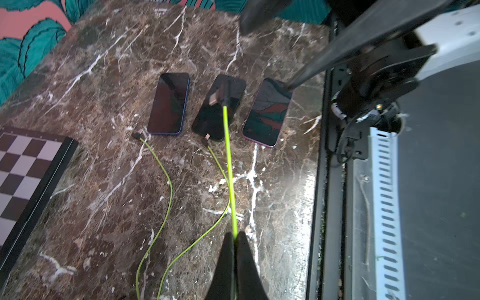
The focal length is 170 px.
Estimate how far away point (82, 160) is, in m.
0.329
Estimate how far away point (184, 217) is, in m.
0.283
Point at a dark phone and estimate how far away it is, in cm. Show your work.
Position in the image: (165, 123)
Opposite edges: (153, 101), (185, 107)
Span in the image = sqrt((185 - 153)**2 + (107 - 101)**2) = 33 px
Physical span ~ 7.3 cm
Distance from the camera = focal length * physical span / span in the image = 170 * 7.3 / 33 = 37.6 cm
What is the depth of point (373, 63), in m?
0.220
